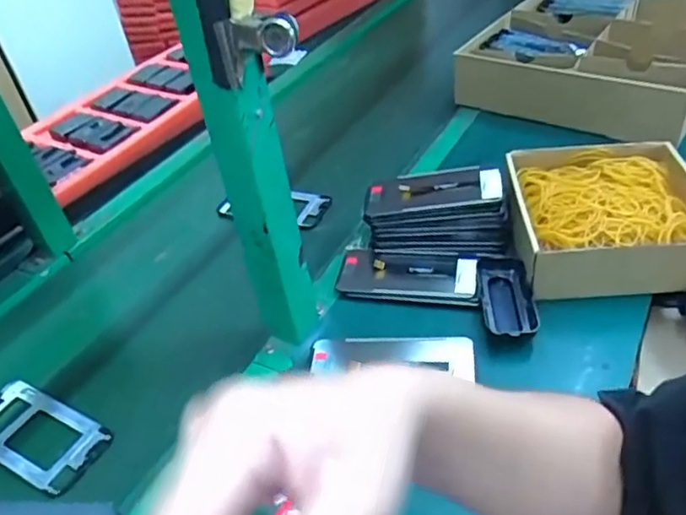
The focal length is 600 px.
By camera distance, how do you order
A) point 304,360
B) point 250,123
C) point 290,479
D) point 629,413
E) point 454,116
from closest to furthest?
point 290,479 → point 629,413 → point 250,123 → point 304,360 → point 454,116

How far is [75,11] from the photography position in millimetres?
1828

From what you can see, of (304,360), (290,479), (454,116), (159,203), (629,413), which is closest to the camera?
(290,479)

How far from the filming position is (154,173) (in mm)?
820

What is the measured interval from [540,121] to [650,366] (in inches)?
17.26

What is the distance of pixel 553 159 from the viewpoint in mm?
731

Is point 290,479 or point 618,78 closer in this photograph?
point 290,479

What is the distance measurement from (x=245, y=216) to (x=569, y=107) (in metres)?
0.591

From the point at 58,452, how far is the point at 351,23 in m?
1.026

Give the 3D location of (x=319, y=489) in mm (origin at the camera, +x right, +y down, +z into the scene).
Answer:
(-8, 78, 200)

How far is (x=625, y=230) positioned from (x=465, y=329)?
19.9cm

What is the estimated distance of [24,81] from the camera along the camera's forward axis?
184.7 centimetres

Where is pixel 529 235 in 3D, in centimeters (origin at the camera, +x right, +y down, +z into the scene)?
(19.9, -2.4, 63.4)

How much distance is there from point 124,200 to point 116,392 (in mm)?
259

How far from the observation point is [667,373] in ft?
2.147

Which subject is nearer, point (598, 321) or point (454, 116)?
point (598, 321)

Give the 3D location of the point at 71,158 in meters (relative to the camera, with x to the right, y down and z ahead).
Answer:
(-0.416, -0.152, 0.913)

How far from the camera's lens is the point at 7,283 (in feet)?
2.591

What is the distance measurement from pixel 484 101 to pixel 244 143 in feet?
2.021

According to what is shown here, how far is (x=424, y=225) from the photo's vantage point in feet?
2.282

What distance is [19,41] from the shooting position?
1.767 metres

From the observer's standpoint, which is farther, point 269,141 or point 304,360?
point 304,360

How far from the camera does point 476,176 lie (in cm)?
70.0
